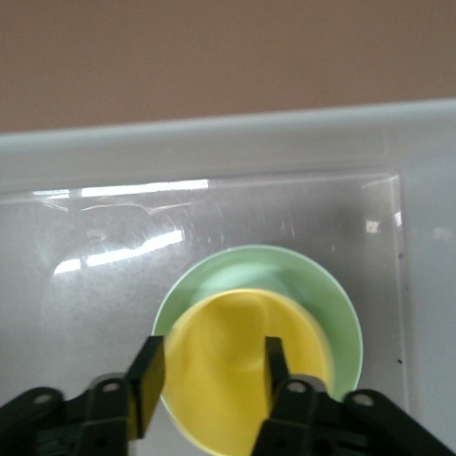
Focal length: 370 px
how much further forward from fingertips to the mint-green bowl @ column 277, row 270
A: 8.3 cm
B: 22.3 cm
C: 36.6 cm
D: 13.6 cm
-> A
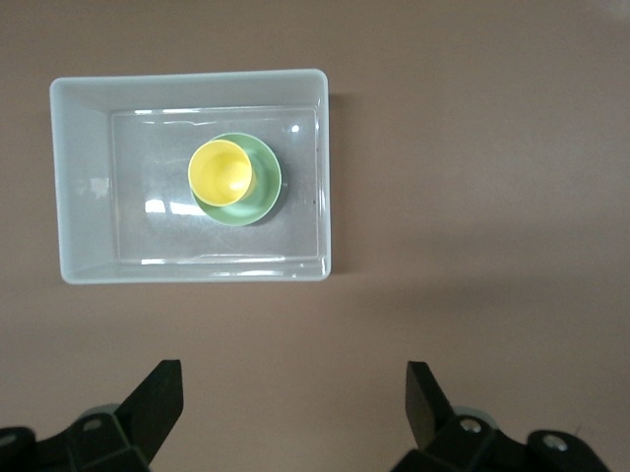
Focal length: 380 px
how much further forward from fingertips to the cup @ column 221, row 179
A: 6.8 cm
B: 32.8 cm
C: 11.5 cm
D: 19.4 cm
-> B
